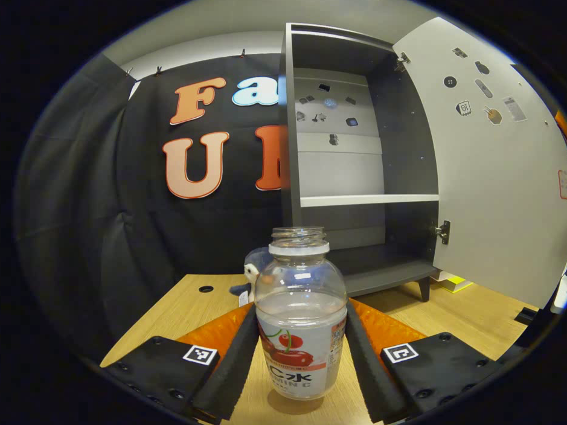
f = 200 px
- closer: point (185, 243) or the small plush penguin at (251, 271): small plush penguin at (251, 271)
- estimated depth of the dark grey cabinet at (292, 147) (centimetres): 31.6
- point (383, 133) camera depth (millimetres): 577
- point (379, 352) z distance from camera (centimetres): 6.1
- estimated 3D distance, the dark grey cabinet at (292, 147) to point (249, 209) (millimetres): 519
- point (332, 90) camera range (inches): 23.7
